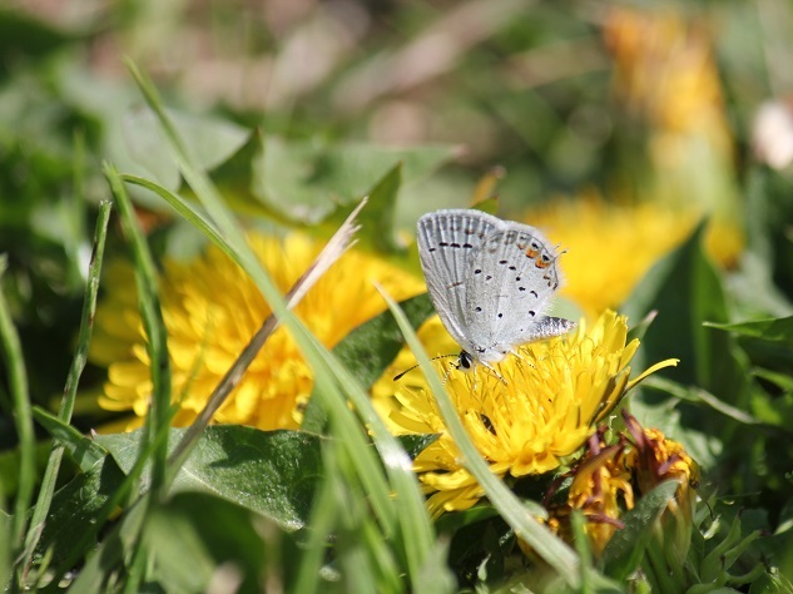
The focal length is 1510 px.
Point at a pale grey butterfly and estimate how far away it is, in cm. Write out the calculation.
Location: (489, 282)
Endpoints: (440, 211), (529, 342)
Size in pixels = sqrt((529 - 440)**2 + (342 - 211)**2) = 158 px
True size ~ 1.5 cm
Distance = focal length * true size / size in pixels = 1510 * 1.5 / 158 = 14.3 cm
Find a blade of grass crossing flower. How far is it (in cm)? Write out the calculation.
Location: (310, 352)
Endpoints: (129, 63), (422, 555)
Size in pixels = sqrt((422 - 129)**2 + (555 - 63)**2) = 573 px
True size ~ 4.6 cm
Distance = focal length * true size / size in pixels = 1510 * 4.6 / 573 = 12.1 cm
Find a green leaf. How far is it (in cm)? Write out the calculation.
Location: (241, 468)
Endpoints: (98, 440), (316, 480)
Size in pixels = sqrt((316 - 98)**2 + (480 - 440)**2) = 222 px
True size ~ 2.0 cm
Distance = focal length * true size / size in pixels = 1510 * 2.0 / 222 = 13.6 cm
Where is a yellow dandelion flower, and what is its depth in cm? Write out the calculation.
Location: (229, 325)
Endpoints: (97, 362), (415, 277)
Size in pixels = sqrt((415 - 97)**2 + (362 - 277)**2) = 329 px
True size ~ 3.4 cm
Distance = focal length * true size / size in pixels = 1510 * 3.4 / 329 = 15.6 cm
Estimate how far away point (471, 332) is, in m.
0.139
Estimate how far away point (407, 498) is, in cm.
11.8
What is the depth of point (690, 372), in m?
0.162
